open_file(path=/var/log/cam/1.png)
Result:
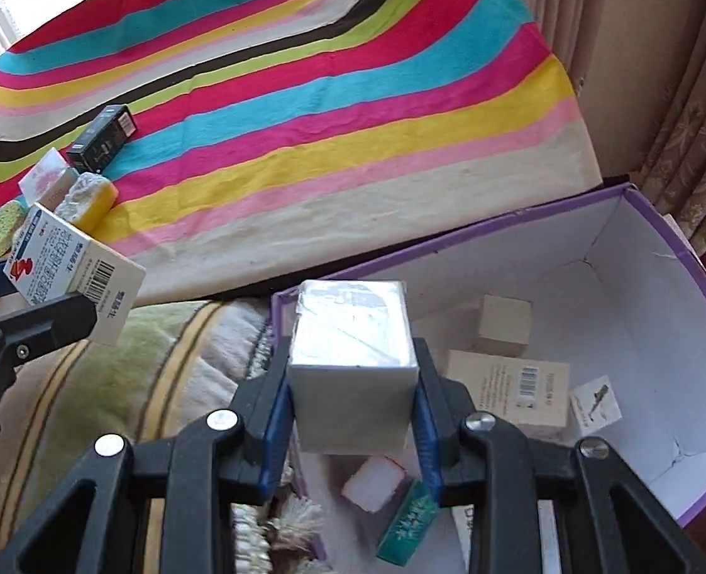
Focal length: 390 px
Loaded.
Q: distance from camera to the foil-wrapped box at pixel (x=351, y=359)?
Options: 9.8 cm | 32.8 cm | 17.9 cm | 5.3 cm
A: 9.8 cm
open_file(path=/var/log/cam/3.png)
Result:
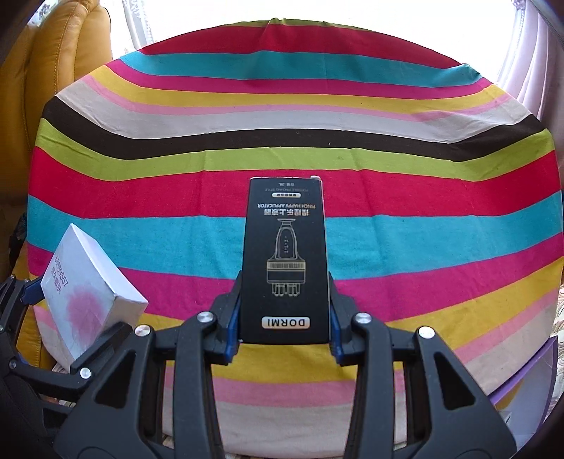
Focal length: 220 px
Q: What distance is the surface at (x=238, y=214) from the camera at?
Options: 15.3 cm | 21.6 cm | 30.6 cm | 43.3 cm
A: 21.6 cm
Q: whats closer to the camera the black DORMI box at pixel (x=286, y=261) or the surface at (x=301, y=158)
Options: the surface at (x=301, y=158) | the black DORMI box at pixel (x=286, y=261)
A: the black DORMI box at pixel (x=286, y=261)
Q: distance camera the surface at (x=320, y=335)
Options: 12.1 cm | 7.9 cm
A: 7.9 cm
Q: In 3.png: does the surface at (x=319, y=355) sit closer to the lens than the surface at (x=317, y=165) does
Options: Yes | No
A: Yes
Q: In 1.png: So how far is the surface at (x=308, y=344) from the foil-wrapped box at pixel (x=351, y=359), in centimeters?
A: 1.3 cm.
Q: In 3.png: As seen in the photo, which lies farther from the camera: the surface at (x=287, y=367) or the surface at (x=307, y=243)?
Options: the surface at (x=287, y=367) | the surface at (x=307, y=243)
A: the surface at (x=287, y=367)
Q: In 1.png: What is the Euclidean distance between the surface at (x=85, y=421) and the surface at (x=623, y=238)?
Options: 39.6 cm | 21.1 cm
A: 39.6 cm
